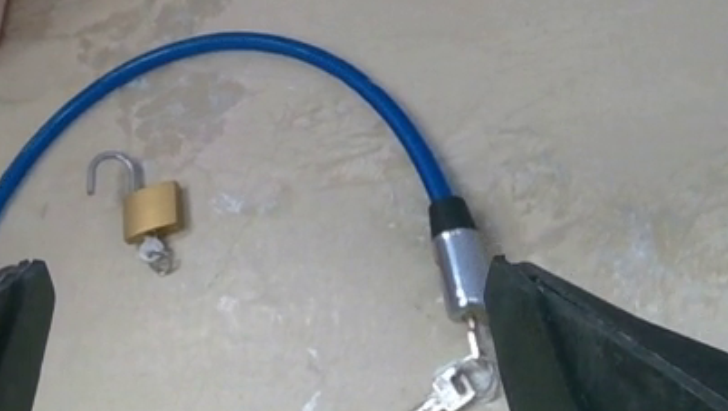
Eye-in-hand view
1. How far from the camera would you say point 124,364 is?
That's 17.5 in.
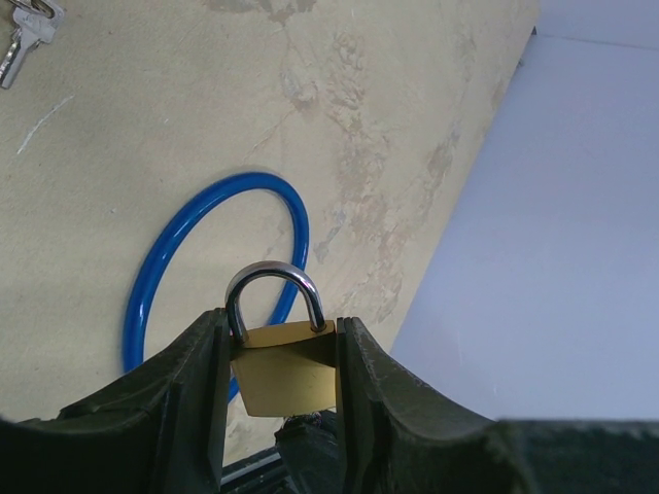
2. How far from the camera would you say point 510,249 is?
That's 29.1 in.
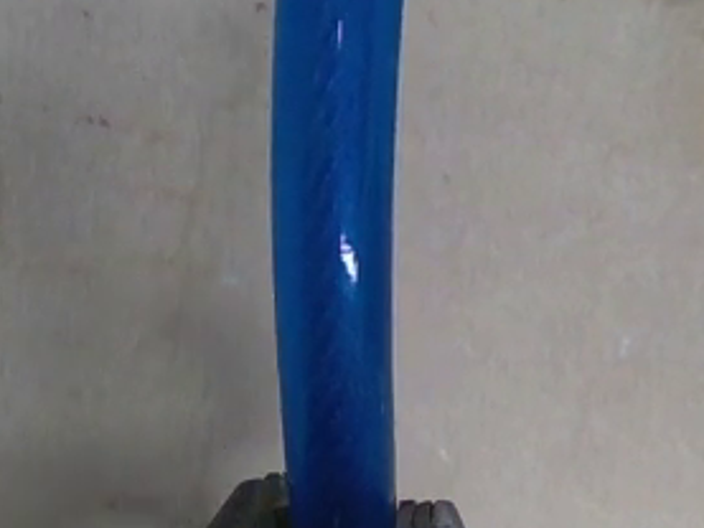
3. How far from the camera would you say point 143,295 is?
That's 6.3 in.
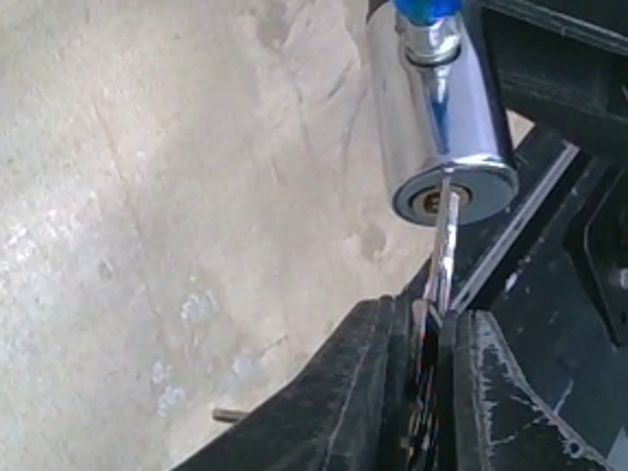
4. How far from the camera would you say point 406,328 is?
That's 5.3 in.
